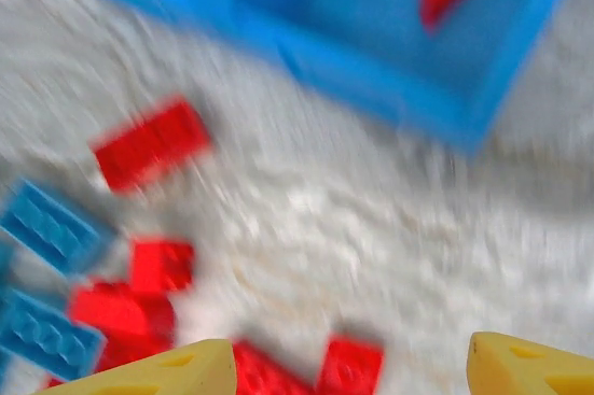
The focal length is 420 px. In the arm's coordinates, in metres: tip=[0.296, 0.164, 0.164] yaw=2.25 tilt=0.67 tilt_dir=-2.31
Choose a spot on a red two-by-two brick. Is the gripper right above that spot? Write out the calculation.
Red two-by-two brick: at (140, 153)
Where the gripper would land: (383, 316)
Offset right in the image ≈ -0.139 m
Offset up in the image ≈ 0.097 m
Image right, in the arm's axes = (cos(yaw), sin(yaw)) = (cos(2.25), sin(2.25)) = (-0.628, 0.778)
Image up, in the arm's axes = (-sin(yaw), cos(yaw)) = (-0.778, -0.628)
Move = offset right × image right + offset up × image up = -0.139 × (-0.628, 0.778) + 0.097 × (-0.778, -0.628) = (0.012, -0.169) m
Target = tip + move = (0.296, 0.164) + (0.012, -0.169) = (0.308, -0.005) m
Length of the move = √(0.012² + (-0.169)²) = 0.169 m
Lined up (within 0.02 m)? 0.169 ≥ 0.02, so no
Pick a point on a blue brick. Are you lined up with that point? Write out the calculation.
Blue brick: at (39, 217)
Where the gripper would land: (383, 316)
Offset right in the image ≈ -0.202 m
Offset up in the image ≈ 0.062 m
Image right, in the arm's axes = (cos(yaw), sin(yaw)) = (cos(2.25), sin(2.25)) = (-0.628, 0.778)
Image up, in the arm's axes = (-sin(yaw), cos(yaw)) = (-0.778, -0.628)
Move = offset right × image right + offset up × image up = -0.202 × (-0.628, 0.778) + 0.062 × (-0.778, -0.628) = (0.079, -0.196) m
Target = tip + move = (0.296, 0.164) + (0.079, -0.196) = (0.375, -0.032) m
Length of the move = √(0.079² + (-0.196)²) = 0.211 m
Lined up (within 0.02 m)? 0.211 ≥ 0.02, so no
